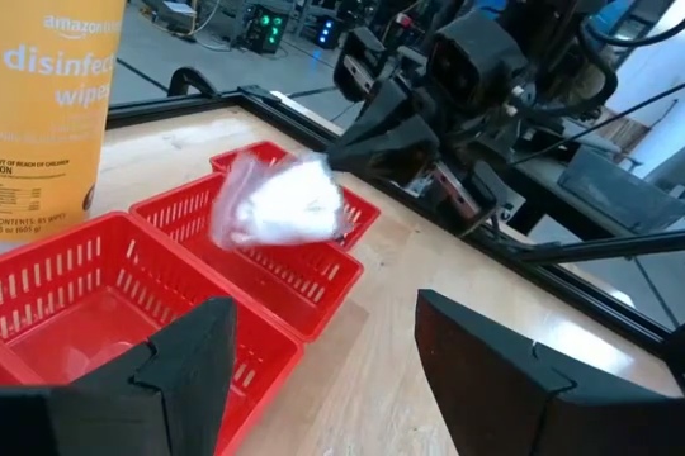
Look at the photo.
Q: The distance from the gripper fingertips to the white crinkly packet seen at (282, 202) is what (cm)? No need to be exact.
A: 19
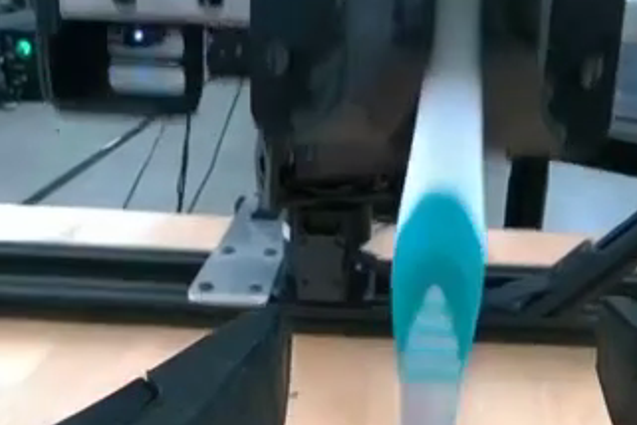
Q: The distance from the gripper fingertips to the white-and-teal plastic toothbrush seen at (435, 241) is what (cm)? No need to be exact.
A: 3
